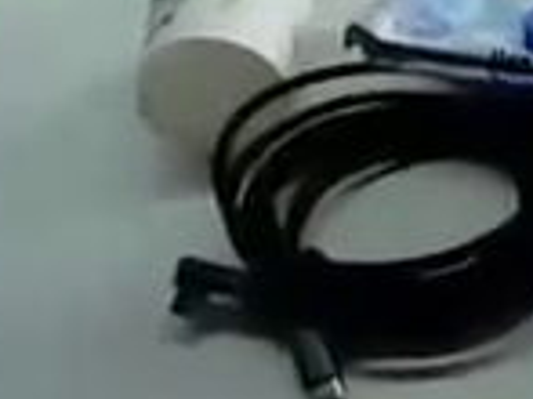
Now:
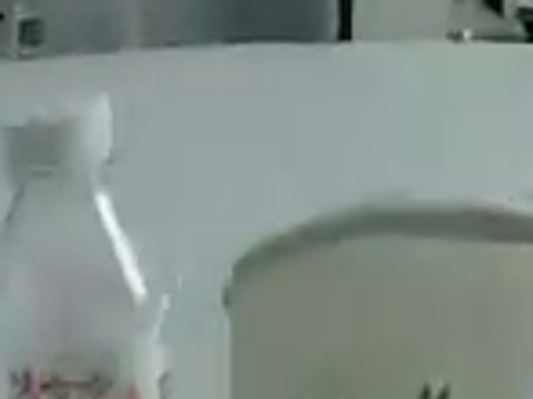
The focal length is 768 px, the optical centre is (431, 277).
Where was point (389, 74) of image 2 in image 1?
out of view
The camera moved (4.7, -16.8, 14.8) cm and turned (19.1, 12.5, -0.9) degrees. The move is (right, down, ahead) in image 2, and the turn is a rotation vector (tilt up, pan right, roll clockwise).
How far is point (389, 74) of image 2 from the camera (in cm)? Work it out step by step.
Match in image 1: out of view, so can't triangulate
Estimated depth: about 84.1 cm
